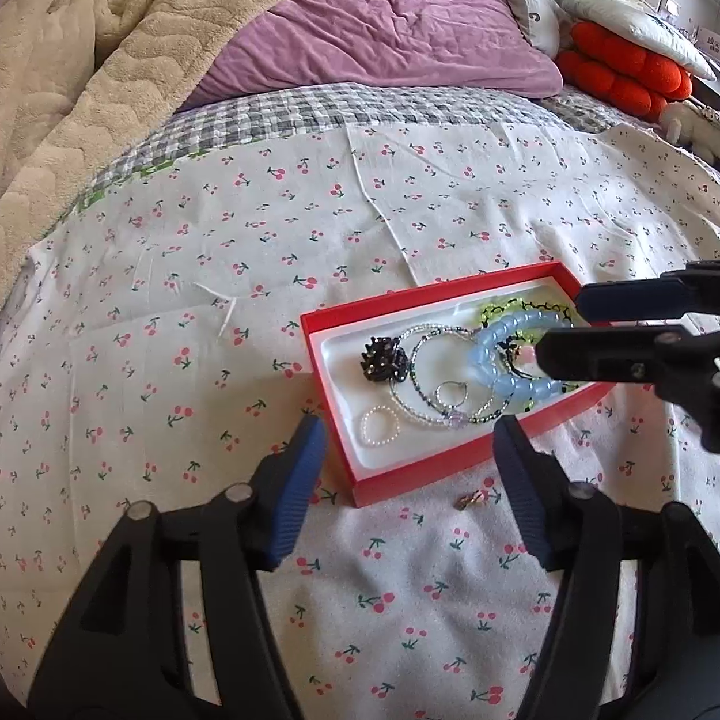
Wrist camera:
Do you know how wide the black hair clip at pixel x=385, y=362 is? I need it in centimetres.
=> A grasp on the black hair clip at pixel x=385, y=362 requires a jaw opening of about 2.4 cm.
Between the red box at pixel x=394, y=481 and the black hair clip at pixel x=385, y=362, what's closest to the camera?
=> Of the red box at pixel x=394, y=481 and the black hair clip at pixel x=385, y=362, the one in front from the camera's view is the red box.
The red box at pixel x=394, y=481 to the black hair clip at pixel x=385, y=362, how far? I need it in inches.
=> Going straight from the red box at pixel x=394, y=481 to the black hair clip at pixel x=385, y=362 covers 2.3 in.
